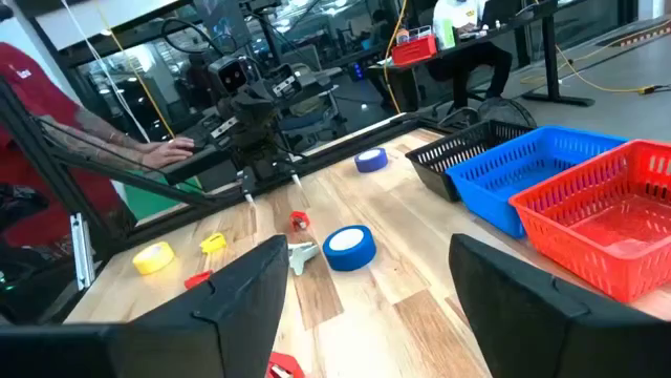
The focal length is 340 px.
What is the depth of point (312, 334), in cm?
32.8
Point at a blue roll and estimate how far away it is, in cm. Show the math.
Pixel: (350, 250)
Opposite edges: (326, 256), (374, 240)
Size in the image = sqrt((374 - 326)^2 + (256 - 240)^2) = 51 px
True size ≈ 5.9 cm
Distance from the camera = focal length * true size / size in the image = 340 * 5.9 / 51 = 39.3 cm
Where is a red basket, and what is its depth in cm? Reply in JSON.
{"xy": [594, 213], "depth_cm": 33.4}
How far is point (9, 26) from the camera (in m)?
2.233
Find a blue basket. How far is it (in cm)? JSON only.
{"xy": [522, 162], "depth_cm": 42.0}
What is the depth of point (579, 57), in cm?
385.4
